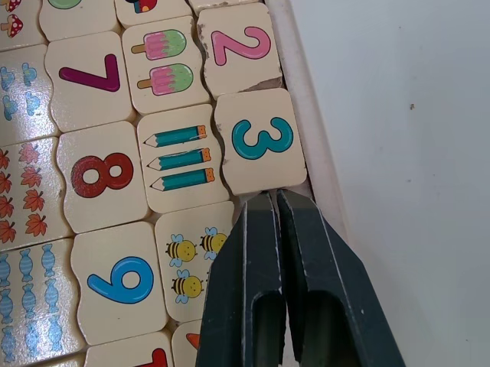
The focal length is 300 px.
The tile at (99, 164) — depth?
10.2 cm.
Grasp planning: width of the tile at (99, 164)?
2.5 cm.
